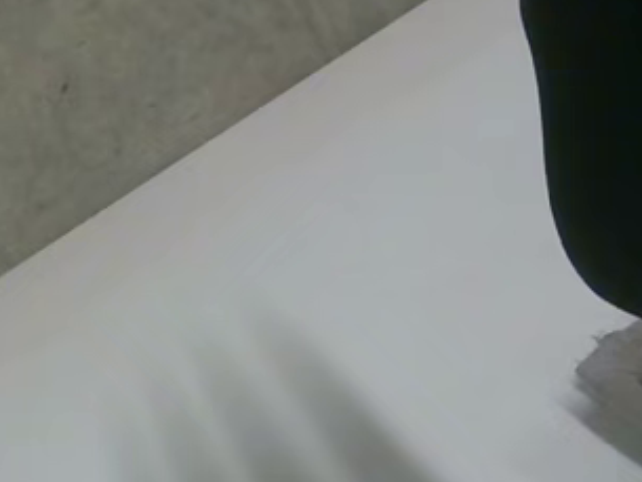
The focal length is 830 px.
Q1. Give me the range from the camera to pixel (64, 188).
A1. 63.6cm, roughly.

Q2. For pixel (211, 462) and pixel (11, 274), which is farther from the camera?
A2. My answer is pixel (11, 274).

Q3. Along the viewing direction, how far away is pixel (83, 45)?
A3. It's roughly 60.8cm from the lens.

